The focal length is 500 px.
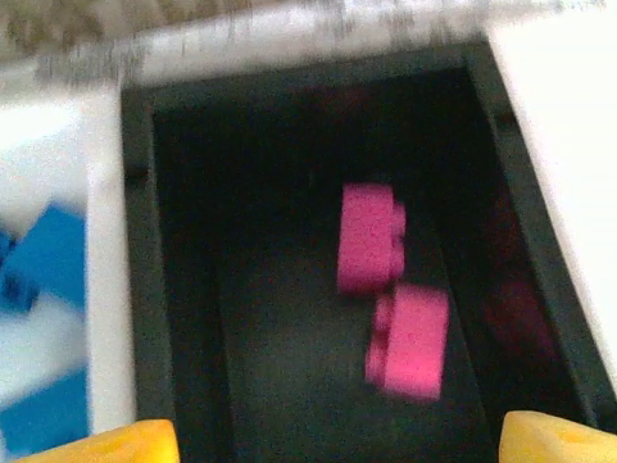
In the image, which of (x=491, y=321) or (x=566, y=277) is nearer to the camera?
(x=566, y=277)

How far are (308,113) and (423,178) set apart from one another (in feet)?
0.24

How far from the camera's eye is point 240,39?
26.8 centimetres

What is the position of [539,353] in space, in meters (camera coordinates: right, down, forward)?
(0.066, 0.035, 0.137)

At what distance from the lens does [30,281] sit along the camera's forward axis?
0.18 m

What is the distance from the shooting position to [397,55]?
6.39 inches

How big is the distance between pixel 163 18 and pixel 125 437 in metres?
0.26

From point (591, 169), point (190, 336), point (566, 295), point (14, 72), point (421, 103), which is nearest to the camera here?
point (566, 295)

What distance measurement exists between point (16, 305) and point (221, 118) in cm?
11.5

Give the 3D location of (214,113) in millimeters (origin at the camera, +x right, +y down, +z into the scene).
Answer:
(-30, -38, 163)

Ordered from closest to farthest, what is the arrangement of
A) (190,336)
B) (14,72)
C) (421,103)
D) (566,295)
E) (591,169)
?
(566,295)
(190,336)
(421,103)
(591,169)
(14,72)

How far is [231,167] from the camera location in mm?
194

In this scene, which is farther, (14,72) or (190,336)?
(14,72)

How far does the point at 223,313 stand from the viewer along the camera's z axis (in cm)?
20.8

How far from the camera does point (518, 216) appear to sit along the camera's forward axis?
140mm

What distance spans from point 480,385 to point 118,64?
9.14 inches

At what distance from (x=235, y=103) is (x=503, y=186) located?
0.09 m

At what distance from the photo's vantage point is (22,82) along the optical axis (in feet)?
0.86

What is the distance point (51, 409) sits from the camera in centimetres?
16.8

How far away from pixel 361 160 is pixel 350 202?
2.3 cm

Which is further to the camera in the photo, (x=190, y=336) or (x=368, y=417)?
(x=368, y=417)

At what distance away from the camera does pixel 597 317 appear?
127 mm

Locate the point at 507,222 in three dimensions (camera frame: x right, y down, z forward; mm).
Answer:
(59, -3, 146)
